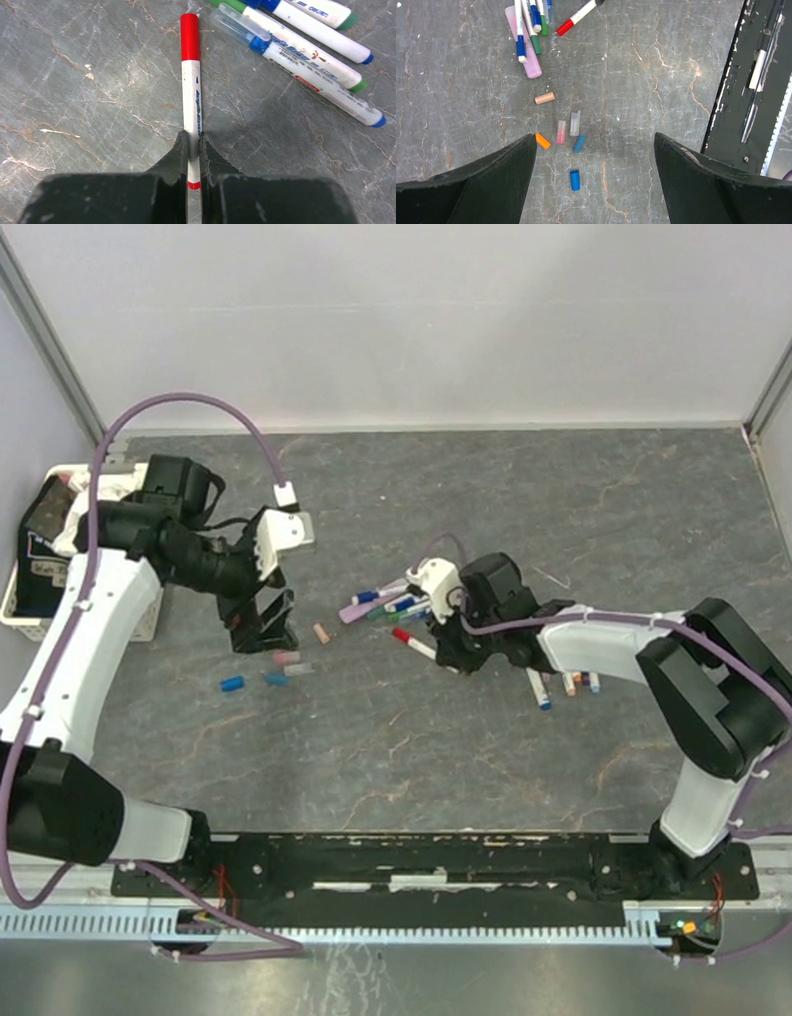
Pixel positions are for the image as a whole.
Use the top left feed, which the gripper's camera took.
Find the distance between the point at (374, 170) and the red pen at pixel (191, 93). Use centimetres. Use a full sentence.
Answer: Measured point to point, the point at (374, 170) and the red pen at pixel (191, 93) are 14 cm apart.
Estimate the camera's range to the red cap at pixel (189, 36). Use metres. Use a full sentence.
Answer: The red cap at pixel (189, 36) lies at roughly 0.14 m from the camera.
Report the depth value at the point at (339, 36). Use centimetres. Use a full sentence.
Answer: The distance between the lens and the point at (339, 36) is 13 cm.
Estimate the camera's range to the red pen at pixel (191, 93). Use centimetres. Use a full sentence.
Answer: Along the camera's viewing axis, the red pen at pixel (191, 93) is 14 cm out.
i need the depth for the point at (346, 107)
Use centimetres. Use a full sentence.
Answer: In this image, the depth of the point at (346, 107) is roughly 13 cm.
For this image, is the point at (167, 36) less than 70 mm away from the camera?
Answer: no
